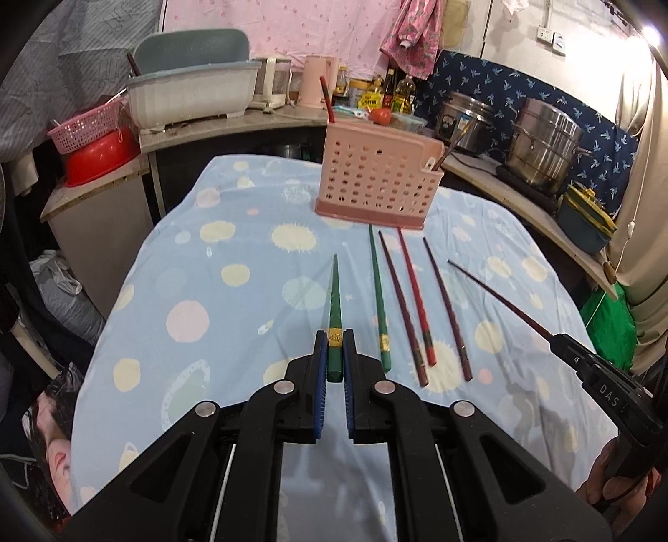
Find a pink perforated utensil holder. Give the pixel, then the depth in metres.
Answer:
(376,184), 0.362 metres

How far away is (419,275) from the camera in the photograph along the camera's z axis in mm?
332

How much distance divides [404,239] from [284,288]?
209mm

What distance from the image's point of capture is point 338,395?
200mm

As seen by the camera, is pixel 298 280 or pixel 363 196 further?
pixel 363 196

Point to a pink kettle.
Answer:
(314, 82)

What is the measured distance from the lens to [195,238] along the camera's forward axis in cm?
31.0

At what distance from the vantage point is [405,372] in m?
0.225

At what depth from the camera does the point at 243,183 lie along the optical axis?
0.432 meters

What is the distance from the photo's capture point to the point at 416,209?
39.7 centimetres

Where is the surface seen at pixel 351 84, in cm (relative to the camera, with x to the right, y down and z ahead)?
(8.2, -91.6, 102.0)

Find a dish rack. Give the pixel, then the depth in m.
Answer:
[192, 96], 0.505 m

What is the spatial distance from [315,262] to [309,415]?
0.259 metres

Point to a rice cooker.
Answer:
(464, 121)

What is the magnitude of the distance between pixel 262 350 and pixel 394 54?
4.843 ft

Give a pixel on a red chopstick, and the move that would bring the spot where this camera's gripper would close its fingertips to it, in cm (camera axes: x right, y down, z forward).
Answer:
(328, 100), offset (-0.9, -29.4, 20.0)

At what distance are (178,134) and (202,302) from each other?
0.529 m

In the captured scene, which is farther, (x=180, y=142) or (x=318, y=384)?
(x=180, y=142)

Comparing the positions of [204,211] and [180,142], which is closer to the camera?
[204,211]

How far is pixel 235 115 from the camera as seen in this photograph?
2.162ft

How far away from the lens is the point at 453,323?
0.909 feet

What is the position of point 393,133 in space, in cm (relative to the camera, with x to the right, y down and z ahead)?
(9.3, -21.7, 35.9)

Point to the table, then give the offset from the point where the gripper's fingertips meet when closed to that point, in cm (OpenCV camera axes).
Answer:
(188, 259), offset (-18.1, -4.9, 15.2)
